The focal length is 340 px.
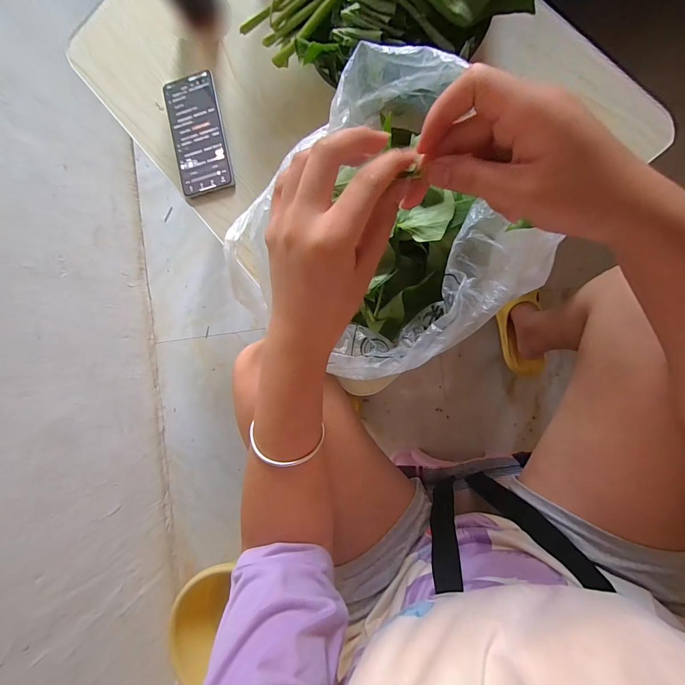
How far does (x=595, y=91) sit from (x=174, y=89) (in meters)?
0.533

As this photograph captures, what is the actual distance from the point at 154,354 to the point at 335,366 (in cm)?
81.3

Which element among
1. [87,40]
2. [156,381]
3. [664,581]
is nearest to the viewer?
[664,581]

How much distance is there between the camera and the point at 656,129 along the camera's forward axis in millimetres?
371

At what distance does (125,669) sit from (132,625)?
0.235 ft

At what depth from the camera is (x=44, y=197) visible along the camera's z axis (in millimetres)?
738

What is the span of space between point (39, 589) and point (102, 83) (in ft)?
2.730

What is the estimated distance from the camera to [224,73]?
0.464 metres

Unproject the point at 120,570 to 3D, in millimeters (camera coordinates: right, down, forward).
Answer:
(-489, 503, 740)

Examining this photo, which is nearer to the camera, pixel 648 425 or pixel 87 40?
pixel 648 425

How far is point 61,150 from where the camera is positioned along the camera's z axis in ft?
2.583

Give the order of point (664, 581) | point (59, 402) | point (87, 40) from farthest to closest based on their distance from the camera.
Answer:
point (59, 402), point (87, 40), point (664, 581)

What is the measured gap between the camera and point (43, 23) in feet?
2.520

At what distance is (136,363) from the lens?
34.28 inches

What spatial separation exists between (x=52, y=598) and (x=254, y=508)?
607mm

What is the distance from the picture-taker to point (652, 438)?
30.0 cm

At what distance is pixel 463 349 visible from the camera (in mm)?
816

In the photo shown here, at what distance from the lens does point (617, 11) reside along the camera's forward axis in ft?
2.348

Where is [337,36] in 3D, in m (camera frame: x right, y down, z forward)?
(-0.006, -0.312, 0.343)

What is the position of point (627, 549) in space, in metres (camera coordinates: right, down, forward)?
(0.291, 0.211, 0.343)

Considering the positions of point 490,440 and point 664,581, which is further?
point 490,440

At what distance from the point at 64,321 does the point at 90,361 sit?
9.9cm

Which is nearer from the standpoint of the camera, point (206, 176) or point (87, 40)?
point (206, 176)
